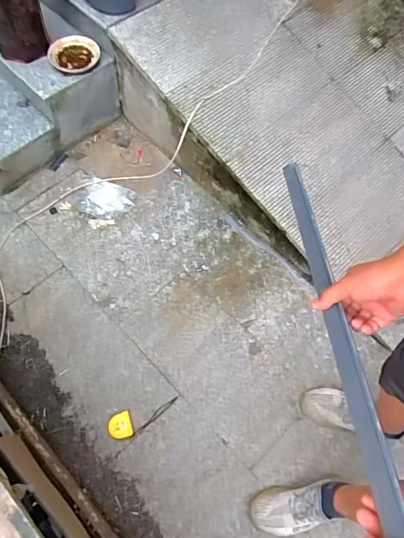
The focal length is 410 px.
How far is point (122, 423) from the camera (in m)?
1.172
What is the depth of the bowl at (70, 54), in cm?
148.0
